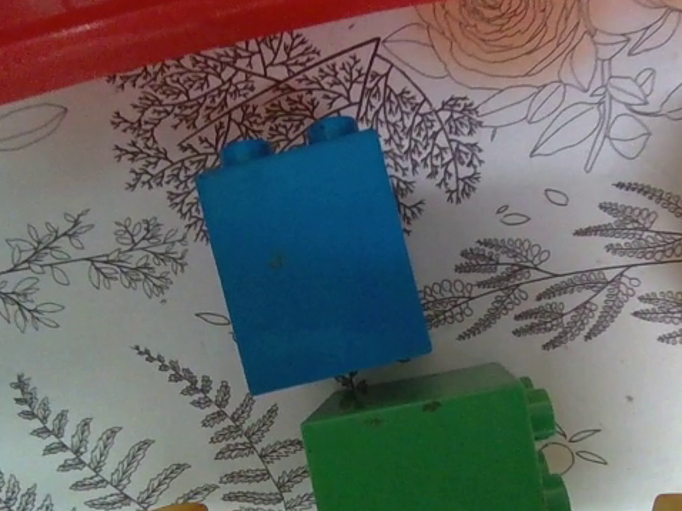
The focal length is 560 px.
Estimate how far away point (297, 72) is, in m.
0.122
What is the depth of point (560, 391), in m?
0.124
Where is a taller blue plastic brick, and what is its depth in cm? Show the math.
Pixel: (316, 259)
Edge pixels: (285, 150), (342, 375)
Size in the image = sqrt((342 - 285)^2 + (375 - 150)^2) = 232 px
True size: about 3.8 cm
Distance = focal length * true size / size in the image = 560 * 3.8 / 232 = 9.2 cm
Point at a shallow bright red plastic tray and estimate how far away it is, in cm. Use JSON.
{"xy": [173, 37], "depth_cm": 9.3}
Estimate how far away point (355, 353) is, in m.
0.093
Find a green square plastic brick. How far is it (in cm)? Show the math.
Pixel: (430, 480)
Edge pixels: (316, 499), (543, 459)
Size in the image = sqrt((543 - 316)^2 + (499 - 459)^2) = 230 px
True size: about 3.9 cm
Distance = focal length * true size / size in the image = 560 * 3.9 / 230 = 9.5 cm
